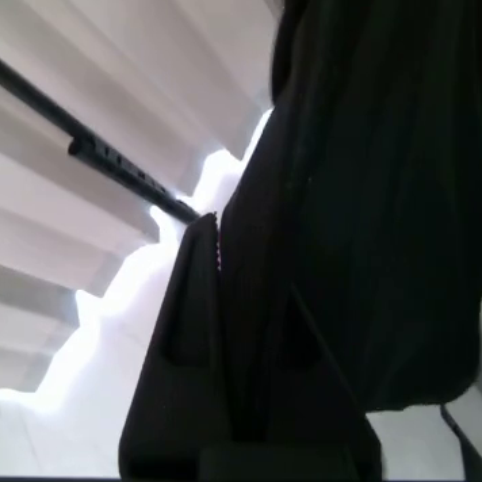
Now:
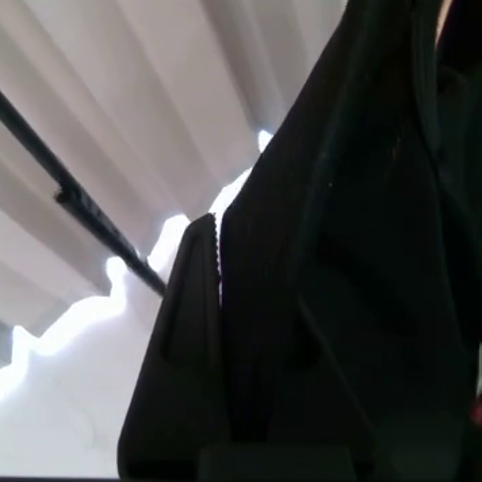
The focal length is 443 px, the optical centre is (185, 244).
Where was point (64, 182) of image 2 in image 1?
[75, 133]
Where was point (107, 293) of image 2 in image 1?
[157, 238]
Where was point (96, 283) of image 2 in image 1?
[144, 230]
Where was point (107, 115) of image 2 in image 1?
[118, 56]
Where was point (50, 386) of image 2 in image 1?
[121, 339]
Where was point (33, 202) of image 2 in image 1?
[63, 164]
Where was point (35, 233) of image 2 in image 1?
[73, 195]
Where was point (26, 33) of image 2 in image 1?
out of view
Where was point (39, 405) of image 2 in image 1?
[114, 358]
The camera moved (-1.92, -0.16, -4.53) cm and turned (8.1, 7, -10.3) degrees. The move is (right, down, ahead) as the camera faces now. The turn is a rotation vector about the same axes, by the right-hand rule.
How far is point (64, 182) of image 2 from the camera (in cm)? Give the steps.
Match in image 1: (75, 133)
Lens distortion: small
Without the rotation = (75, 133) rotated by (-8.1, -7, 10.3) degrees = (36, 172)
Disparity in x = 36 - 64 = -28 px
Pixels from centre = 36 - 185 = -149 px
Depth = (focal length * move right - pixels from centre * move ahead) / disparity = (443 * (-1.92) - (-149) * (-4.53)) / (-28) = (-850.56 - 674.97) / (-28) = -1525.53 / (-28) = 54.5 cm
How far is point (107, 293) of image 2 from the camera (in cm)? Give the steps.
Match in image 1: (157, 238)
Lens distortion: small
Without the rotation = (157, 238) rotated by (-8.1, -7, 10.3) degrees = (98, 291)
Disparity in x = 98 - 107 = -9 px, too small to triangulate
Estimated depth ≈ 132.8 cm
